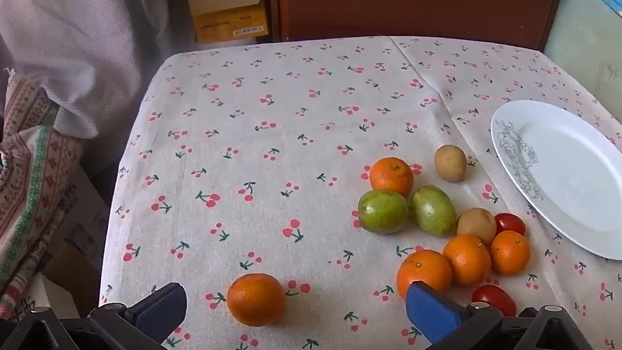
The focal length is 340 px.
> Tell me which of the cardboard box near (227, 7) and the red tomato near (494, 294) sits nearer to the lens.
(A) the red tomato
(B) the cardboard box
A
